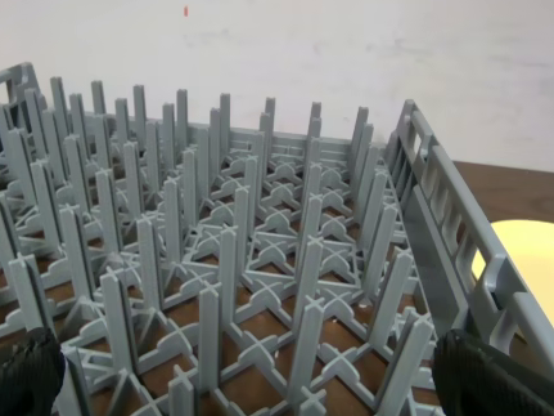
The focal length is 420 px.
### Depth estimate for pixel (18, 134), please. Measure in mm.
388 mm

### Please determine how far apart pixel (226, 52) and pixel (18, 134) are. Measure in mm.
291 mm

### depth from camera for pixel (184, 117)
Measure in mm.
508 mm

### Is pixel (226, 52) farther from the camera than pixel (373, 169)? (Y/N)
Y

### How far away from the viewer does pixel (163, 322) sit? Measure in mm.
289 mm

